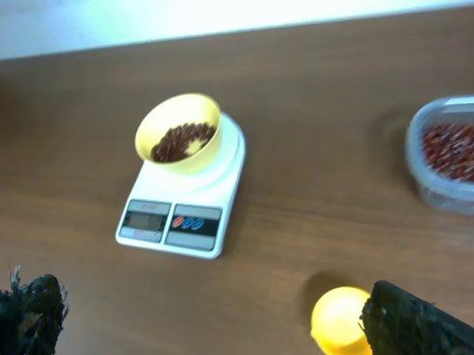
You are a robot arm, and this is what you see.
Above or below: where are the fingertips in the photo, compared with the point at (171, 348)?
In the photo, the fingertips are above the point at (171, 348).
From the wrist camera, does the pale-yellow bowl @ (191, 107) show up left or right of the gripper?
Left, I think.
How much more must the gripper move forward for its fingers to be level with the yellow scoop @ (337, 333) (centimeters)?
13cm in the pointing direction.
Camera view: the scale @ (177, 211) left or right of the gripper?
Left.
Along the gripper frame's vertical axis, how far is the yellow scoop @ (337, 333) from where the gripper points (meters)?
Move 0.17m down.
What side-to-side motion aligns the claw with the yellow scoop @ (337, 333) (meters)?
Roughly 0.11m right for the yellow scoop @ (337, 333).
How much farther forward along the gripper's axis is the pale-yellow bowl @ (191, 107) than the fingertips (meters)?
About 0.39m, forward only.
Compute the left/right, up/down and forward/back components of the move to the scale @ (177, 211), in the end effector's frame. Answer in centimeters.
It's 6cm left, 15cm down and 29cm forward in the gripper's frame.
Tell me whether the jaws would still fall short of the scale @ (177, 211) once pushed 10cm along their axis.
yes
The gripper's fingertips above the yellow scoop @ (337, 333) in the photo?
Yes.
